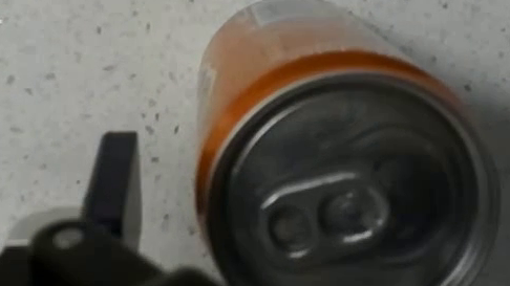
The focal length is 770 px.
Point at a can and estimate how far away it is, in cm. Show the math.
Location: (346, 180)
Endpoints: (197, 163), (491, 163)
Size in pixels = 491 - 197 = 294 px
Physical size ≈ 5.4 cm
Depth = focal length · physical size / size in pixels = 770 · 5.4 / 294 = 14.1 cm
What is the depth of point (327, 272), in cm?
14.5
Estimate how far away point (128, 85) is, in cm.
24.2
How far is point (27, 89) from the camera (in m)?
0.242
